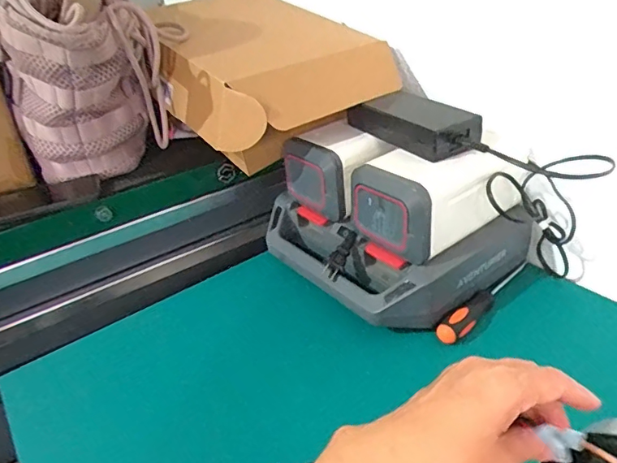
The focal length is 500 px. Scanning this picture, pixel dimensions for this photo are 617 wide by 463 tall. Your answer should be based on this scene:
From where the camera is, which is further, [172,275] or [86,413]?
[172,275]

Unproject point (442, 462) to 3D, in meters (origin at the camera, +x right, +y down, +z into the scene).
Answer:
(0.070, 0.121, 0.261)

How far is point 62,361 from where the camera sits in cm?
58.3

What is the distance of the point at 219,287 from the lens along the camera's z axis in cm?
66.1

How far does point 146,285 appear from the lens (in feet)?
2.396

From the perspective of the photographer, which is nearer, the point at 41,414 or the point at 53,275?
the point at 41,414

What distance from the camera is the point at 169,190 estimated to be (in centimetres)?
68.2

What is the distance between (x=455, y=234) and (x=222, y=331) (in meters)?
0.325

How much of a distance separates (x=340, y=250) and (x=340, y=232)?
0.034 metres

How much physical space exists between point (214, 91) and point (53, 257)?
29.0 centimetres

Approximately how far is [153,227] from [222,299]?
0.478 ft

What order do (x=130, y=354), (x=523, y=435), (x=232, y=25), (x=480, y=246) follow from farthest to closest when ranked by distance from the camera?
(x=232, y=25) → (x=130, y=354) → (x=480, y=246) → (x=523, y=435)

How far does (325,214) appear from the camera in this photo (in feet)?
2.090

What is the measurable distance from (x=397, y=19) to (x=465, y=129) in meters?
1.245

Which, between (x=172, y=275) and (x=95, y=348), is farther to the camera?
(x=172, y=275)

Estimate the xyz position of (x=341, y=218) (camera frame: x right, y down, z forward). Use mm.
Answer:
(42, -16, 629)

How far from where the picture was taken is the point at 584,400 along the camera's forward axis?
0.302 meters

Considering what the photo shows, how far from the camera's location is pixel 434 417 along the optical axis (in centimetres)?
27.2

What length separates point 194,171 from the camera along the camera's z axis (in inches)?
27.63

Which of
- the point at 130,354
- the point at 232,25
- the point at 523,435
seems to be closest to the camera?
the point at 523,435

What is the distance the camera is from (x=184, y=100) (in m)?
0.656

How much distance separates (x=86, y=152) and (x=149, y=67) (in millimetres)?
137

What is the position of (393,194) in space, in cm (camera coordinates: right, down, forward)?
(9.1, -3.9, 53.2)
